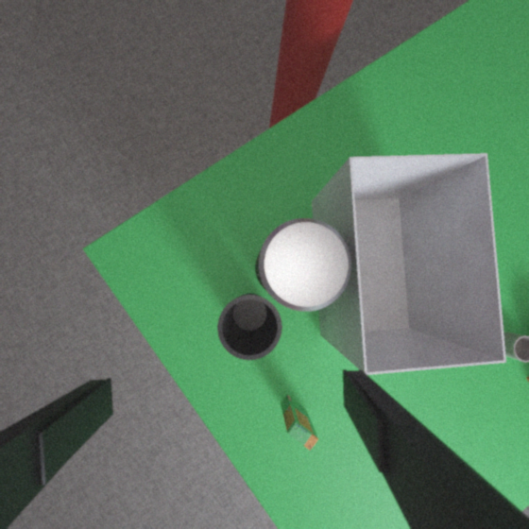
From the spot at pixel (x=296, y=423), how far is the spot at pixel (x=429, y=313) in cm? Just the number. 18.1
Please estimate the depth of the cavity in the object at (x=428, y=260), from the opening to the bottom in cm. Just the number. 10.8
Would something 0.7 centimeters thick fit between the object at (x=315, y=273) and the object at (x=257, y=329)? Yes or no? no
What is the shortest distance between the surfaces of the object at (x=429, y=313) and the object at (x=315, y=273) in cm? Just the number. 0.8
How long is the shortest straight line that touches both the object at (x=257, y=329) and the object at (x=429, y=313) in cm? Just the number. 5.5
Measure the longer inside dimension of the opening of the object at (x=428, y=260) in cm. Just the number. 16.1
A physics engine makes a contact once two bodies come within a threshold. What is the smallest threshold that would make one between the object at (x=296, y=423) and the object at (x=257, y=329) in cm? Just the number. 8.0
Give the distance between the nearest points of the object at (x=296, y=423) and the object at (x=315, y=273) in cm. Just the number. 11.6
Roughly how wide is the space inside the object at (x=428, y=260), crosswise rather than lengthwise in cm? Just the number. 10.9
